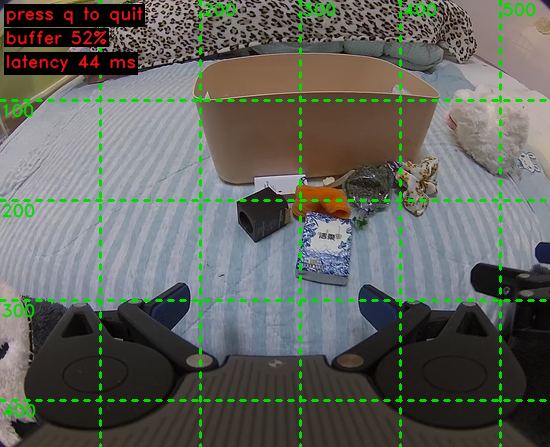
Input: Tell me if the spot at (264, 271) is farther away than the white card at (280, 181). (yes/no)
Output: No
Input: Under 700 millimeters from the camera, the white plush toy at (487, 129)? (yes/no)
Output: Yes
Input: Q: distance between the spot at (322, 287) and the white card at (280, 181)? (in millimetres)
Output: 125
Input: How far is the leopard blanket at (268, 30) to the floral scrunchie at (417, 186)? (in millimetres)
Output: 672
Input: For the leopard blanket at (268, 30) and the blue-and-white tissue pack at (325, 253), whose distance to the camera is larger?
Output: leopard blanket
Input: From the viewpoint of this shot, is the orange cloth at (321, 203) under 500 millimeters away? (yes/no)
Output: Yes
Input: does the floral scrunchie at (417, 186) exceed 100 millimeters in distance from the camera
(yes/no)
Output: Yes
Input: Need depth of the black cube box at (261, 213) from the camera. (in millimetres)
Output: 236
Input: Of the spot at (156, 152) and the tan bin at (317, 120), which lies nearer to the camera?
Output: tan bin at (317, 120)
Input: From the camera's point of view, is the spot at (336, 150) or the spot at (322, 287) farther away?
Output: spot at (336, 150)
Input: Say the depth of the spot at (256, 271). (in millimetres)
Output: 232
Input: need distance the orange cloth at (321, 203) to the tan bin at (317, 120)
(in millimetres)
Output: 82
